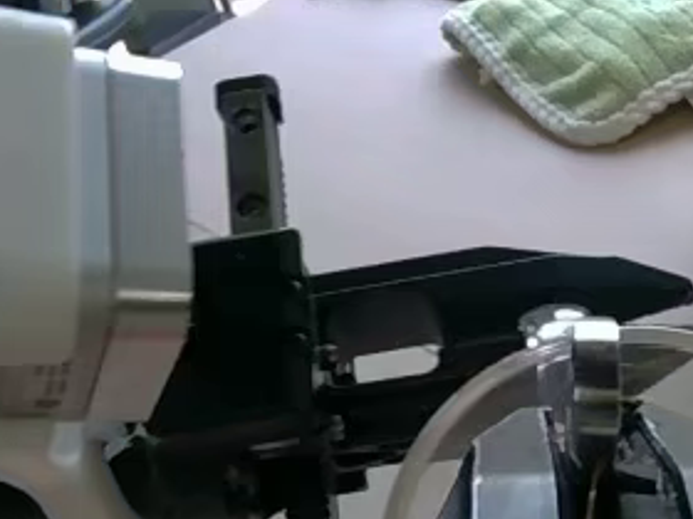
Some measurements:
Depth reading at the point at <256, 105>? [cm] 20.6cm
I need to know: is the point at <241, 109> nearer the camera than the spoon at <575, 374> is? Return a boolean. false
Please tell me whether the point at <154, 337> or the point at <496, 6> is farther from the camera. the point at <496, 6>
Is the point at <520, 21> nearer to the camera than the point at <142, 278>, or the other way round? the point at <142, 278>
Straight-line distance, the point at <256, 105> to the spoon at <575, 374>? [cm] 13.5cm
